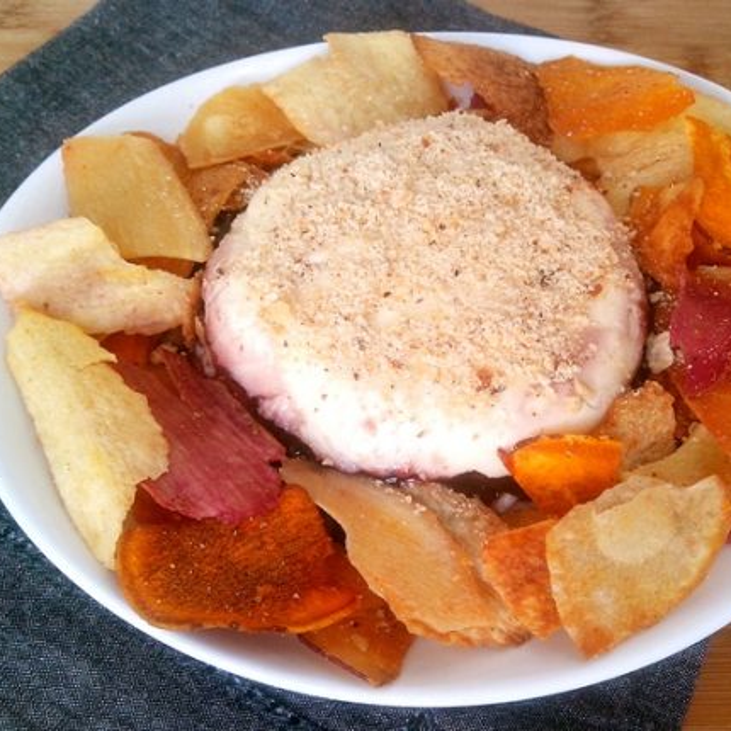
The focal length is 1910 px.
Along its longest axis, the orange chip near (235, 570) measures 5 cm.
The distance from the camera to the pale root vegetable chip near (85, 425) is 41 cm.
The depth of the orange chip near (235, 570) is 40 cm.
